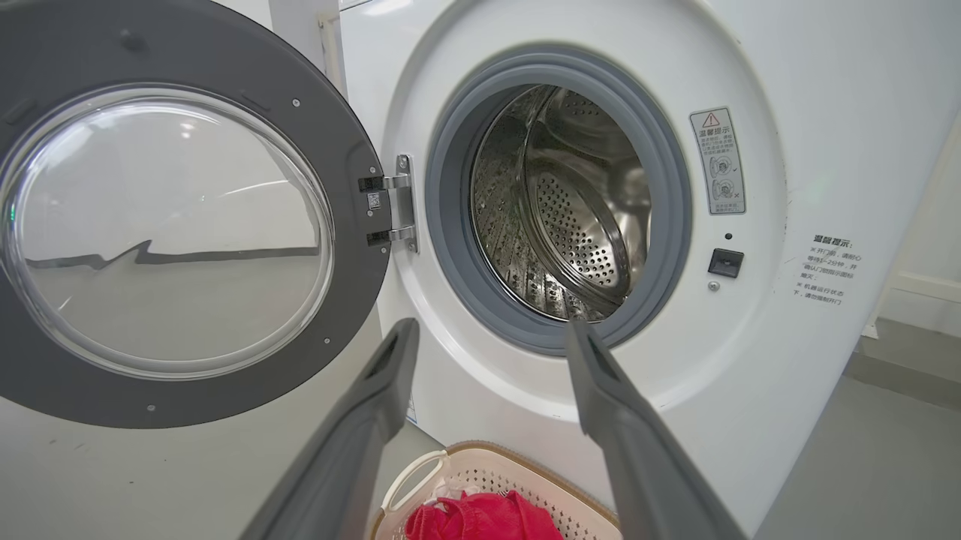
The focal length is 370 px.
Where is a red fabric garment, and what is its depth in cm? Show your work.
Position in the image: (489, 516)
Edges: (411, 515), (549, 515)
Size in pixels = 549 - 411 = 138 px
Physical size ~ 17.1 cm
Depth = focal length * physical size / size in pixels = 370 * 17.1 / 138 = 45.8 cm
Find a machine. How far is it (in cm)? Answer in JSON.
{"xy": [622, 109], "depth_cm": 30.9}
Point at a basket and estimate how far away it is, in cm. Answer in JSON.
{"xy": [482, 463], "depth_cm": 51.9}
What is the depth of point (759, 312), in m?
0.281
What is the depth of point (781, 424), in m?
0.288
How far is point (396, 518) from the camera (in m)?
0.439
